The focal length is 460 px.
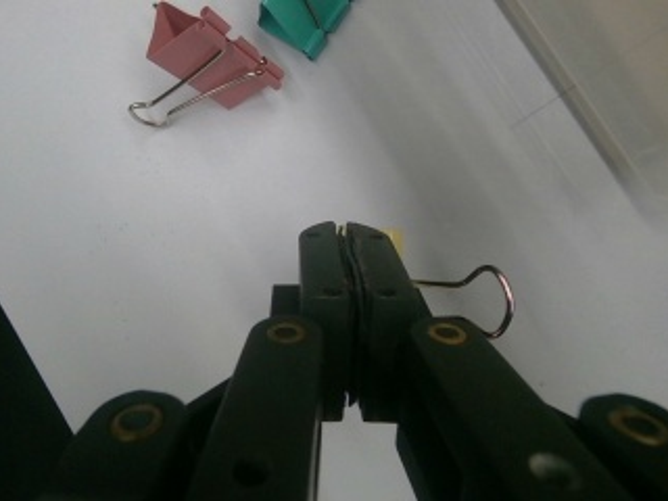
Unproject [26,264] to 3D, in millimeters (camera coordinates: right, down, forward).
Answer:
(-125, 6, 176)

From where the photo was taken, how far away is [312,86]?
0.182m

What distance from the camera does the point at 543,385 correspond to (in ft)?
0.578

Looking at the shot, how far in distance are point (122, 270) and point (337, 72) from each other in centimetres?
11.7

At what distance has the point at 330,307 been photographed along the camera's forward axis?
3.23 inches

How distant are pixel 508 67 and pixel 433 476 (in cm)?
16.5

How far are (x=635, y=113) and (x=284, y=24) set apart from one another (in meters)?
0.138

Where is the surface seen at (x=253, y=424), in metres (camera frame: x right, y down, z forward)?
(-0.010, 0.021, 0.055)

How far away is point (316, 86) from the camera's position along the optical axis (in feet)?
0.598

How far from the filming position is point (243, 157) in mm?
180

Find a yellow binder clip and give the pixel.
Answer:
(393, 241)

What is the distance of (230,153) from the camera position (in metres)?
0.180

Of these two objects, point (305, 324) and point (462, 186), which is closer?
point (305, 324)

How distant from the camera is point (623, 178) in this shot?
180 millimetres

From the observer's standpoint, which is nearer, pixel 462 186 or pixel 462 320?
pixel 462 320

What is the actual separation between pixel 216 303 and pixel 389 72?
0.115 m

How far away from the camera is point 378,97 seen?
0.597 ft
